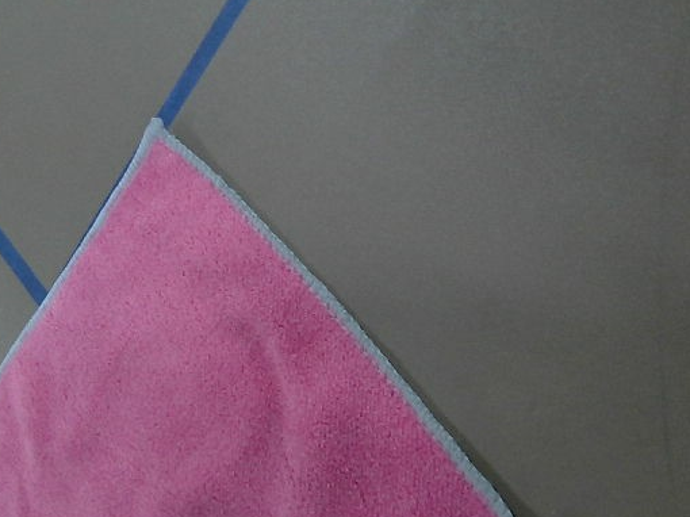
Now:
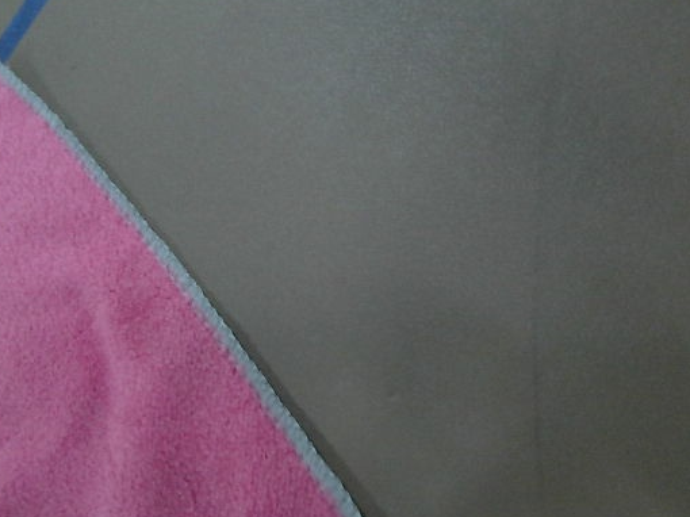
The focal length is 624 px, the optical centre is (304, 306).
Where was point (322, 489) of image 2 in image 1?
[476, 491]
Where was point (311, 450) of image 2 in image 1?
[464, 458]
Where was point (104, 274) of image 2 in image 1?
[272, 311]
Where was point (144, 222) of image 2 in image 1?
[304, 267]
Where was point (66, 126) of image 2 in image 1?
[229, 185]
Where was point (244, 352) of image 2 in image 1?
[399, 377]
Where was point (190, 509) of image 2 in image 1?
[360, 507]
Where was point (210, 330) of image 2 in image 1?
[369, 358]
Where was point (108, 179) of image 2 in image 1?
[270, 230]
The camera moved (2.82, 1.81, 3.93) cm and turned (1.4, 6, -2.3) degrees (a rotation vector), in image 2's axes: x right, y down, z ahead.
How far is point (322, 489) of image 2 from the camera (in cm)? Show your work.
Same point in image 1: (476, 491)
Lens distortion: small
With the camera's turn undone = (476, 491) rotated by (-1.4, -6, 2.3) degrees = (401, 509)
Disparity in x = 401 - 322 = 79 px
Pixels from centre = 401 - 304 = 97 px
Depth = (focal length * move right - pixels from centre * move ahead) / disparity = (624 * 2.82 - 97 * 3.93) / 79 = (1759.68 - 381.21) / 79 = 1378.47 / 79 = 17.4 cm
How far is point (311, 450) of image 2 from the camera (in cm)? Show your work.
Same point in image 1: (464, 458)
Lens distortion: small
With the camera's turn undone = (464, 458) rotated by (-1.4, -6, 2.3) degrees = (390, 476)
Disparity in x = 390 - 311 = 79 px
Pixels from centre = 390 - 304 = 86 px
Depth = (focal length * move right - pixels from centre * move ahead) / disparity = (624 * 2.82 - 86 * 3.93) / 79 = (1759.68 - 337.98) / 79 = 1421.7 / 79 = 18.0 cm
